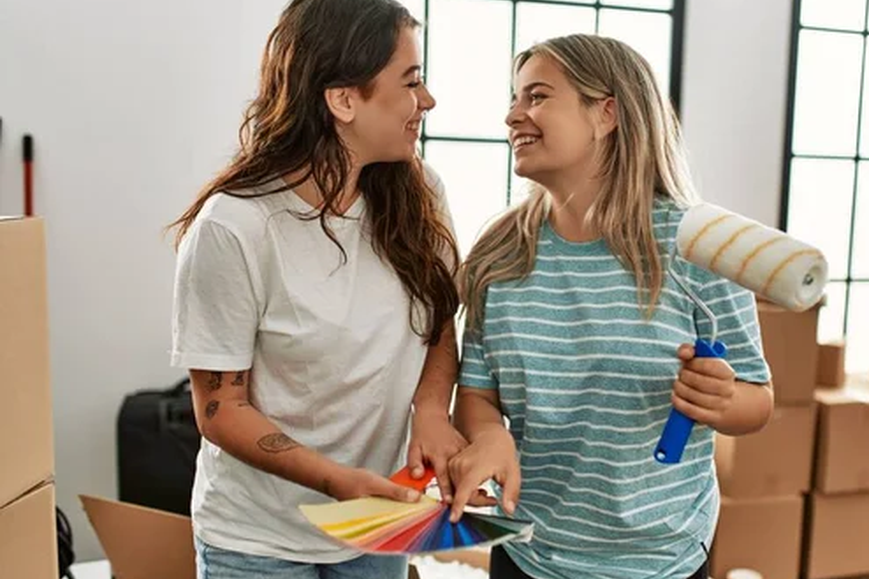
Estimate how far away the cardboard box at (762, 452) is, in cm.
281.6
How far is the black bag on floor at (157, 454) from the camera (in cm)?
247.7
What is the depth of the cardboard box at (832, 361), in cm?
298.2
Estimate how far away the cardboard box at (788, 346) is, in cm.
277.9
